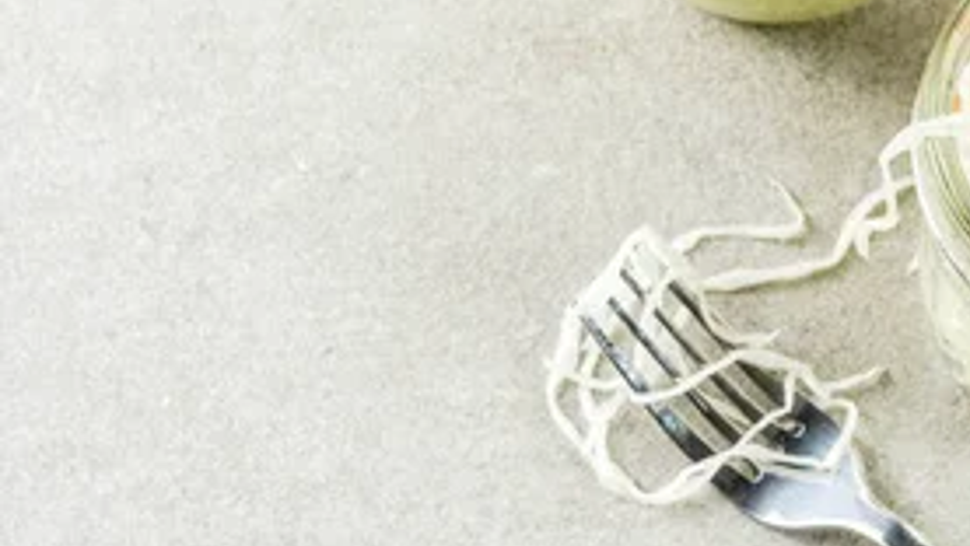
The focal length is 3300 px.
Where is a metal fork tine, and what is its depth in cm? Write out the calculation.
Location: (705, 358)
Opposite edges: (625, 267), (772, 418)
Size in the image = sqrt((772 - 625)^2 + (418 - 267)^2) = 211 px
Physical size ≈ 4.3 cm
Distance from the camera = focal length * physical size / size in the image = 3300 * 4.3 / 211 = 67.3 cm
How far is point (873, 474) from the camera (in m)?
0.67
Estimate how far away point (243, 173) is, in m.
0.71
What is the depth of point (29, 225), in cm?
70.6
